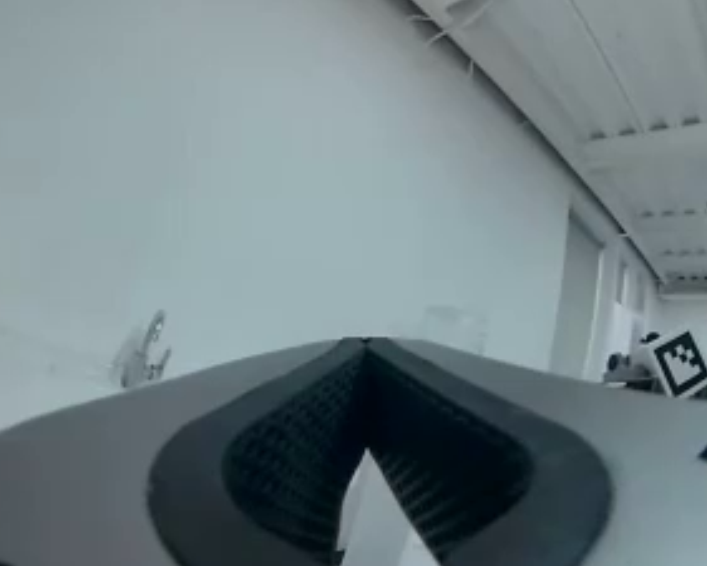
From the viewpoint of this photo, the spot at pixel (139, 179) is 108.3 cm away.
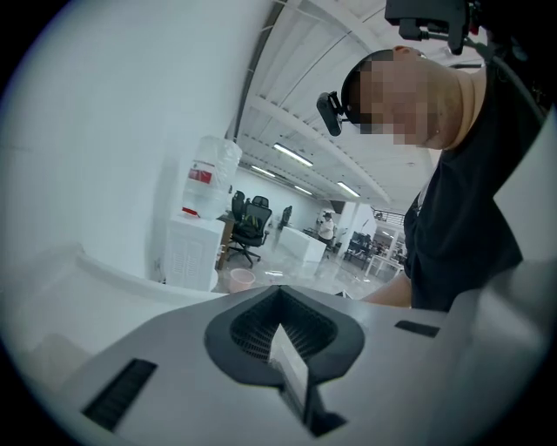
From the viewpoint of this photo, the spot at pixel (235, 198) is 246.3 cm away.
